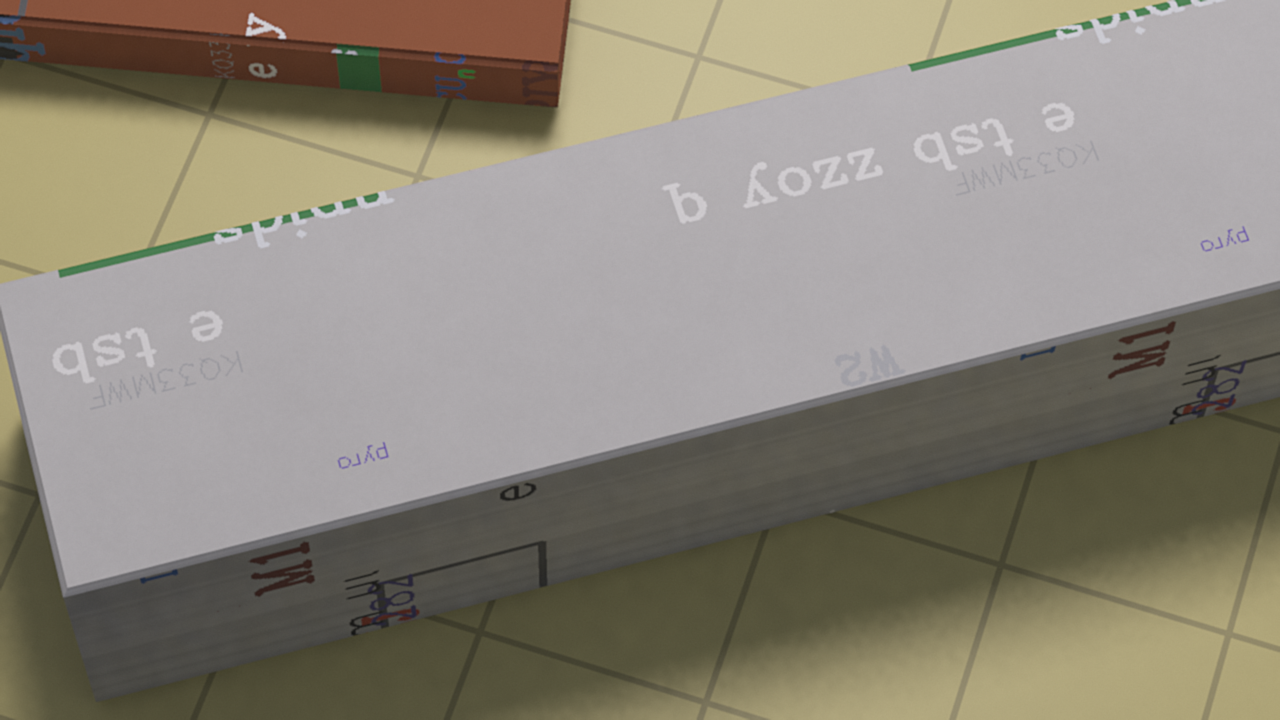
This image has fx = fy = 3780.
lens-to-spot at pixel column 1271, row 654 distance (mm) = 516
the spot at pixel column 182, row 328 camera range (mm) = 496
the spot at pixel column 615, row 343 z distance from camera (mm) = 495
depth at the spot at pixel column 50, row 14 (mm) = 547
